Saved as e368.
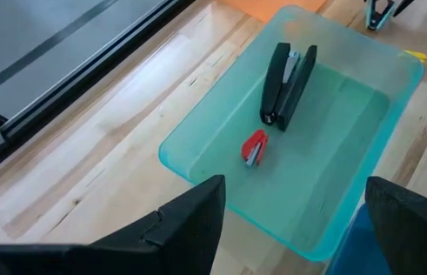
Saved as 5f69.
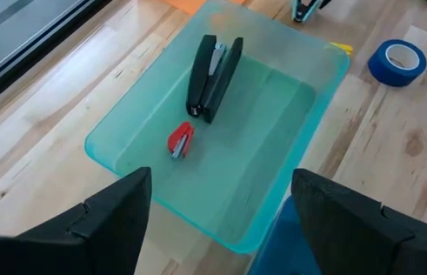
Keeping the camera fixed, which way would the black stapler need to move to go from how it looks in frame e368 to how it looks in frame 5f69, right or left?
left
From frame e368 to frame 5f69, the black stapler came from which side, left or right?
right
